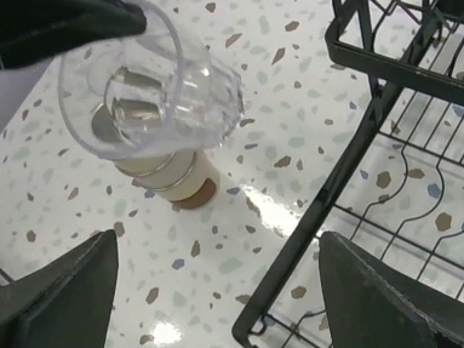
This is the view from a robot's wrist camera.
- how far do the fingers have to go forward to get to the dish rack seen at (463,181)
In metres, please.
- 0.218 metres
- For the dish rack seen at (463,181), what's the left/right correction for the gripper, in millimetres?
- 237 millimetres to the right
